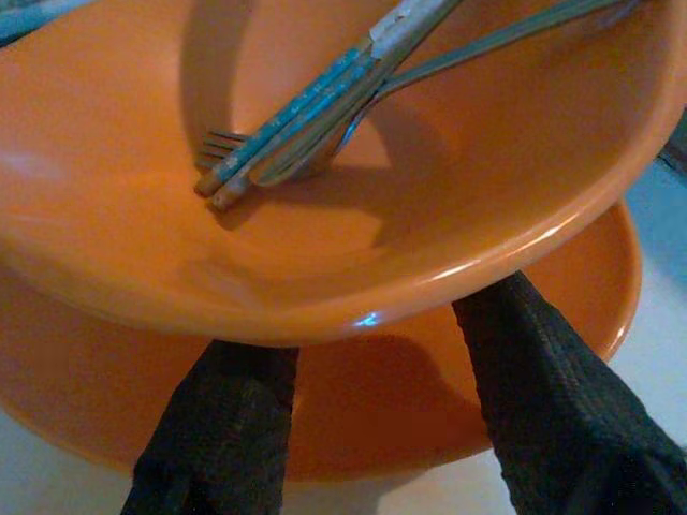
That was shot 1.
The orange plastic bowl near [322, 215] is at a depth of 5.5 in.
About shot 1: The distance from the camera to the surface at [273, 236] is 5.3 in.
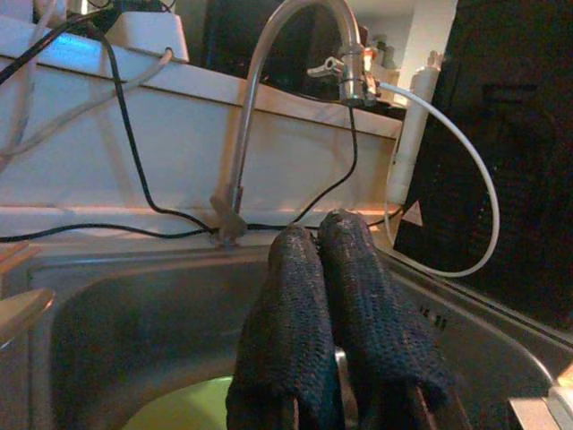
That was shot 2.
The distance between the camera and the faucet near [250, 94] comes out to 18.4 in.
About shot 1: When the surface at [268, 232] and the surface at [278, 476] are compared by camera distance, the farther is the surface at [268, 232].
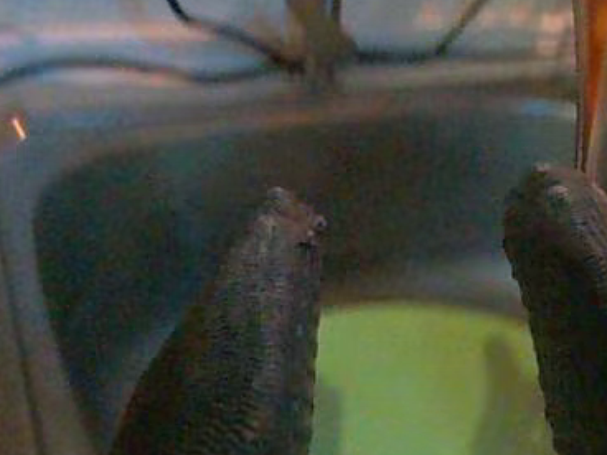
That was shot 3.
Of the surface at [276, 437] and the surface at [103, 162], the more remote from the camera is the surface at [103, 162].
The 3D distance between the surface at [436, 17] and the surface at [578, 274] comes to 22.4 in.
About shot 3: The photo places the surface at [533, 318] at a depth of 3.4 in.
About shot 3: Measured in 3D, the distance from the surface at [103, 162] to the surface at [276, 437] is 14.2 in.
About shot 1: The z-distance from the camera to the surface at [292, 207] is 5.6 in.
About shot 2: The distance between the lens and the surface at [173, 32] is 16.0 in.
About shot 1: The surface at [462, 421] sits 3.4 in from the camera.
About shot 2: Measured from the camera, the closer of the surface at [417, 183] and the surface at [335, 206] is the surface at [417, 183].
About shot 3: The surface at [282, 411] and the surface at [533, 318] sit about 1.5 in from each other.
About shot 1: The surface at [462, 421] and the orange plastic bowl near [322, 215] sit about 3.1 in from each other.
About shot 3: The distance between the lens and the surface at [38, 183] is 14.2 in.
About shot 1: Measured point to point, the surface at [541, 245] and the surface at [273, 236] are 3.4 in apart.
